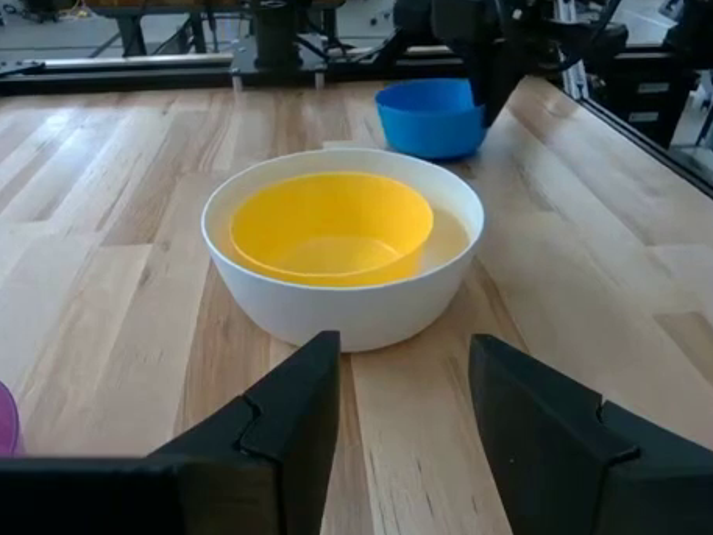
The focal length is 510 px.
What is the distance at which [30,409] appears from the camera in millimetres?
256

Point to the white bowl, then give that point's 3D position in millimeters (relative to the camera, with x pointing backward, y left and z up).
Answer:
(356,314), at (-252, 0, -23)

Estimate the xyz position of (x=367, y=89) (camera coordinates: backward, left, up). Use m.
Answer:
(-0.681, -0.015, 0.238)

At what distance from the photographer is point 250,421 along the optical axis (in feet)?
0.219

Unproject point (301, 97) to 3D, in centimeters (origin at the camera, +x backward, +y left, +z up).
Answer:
(-66.2, 7.1, 22.1)

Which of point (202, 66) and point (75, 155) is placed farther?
point (202, 66)

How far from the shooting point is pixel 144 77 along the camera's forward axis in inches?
28.00

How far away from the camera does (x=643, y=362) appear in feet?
0.887

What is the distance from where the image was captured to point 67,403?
259 millimetres

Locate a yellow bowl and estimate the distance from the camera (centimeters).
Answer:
(333, 225), 36.4 centimeters

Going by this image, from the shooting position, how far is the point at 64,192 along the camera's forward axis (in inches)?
17.95

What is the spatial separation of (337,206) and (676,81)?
25.66 inches

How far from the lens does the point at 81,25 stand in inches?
149.93

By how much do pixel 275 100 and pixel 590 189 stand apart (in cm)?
40.4

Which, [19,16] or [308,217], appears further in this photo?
[19,16]

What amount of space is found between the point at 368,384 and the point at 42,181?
0.395m

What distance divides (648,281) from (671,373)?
0.273 feet

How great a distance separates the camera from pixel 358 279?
0.255 m

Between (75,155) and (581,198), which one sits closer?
(581,198)
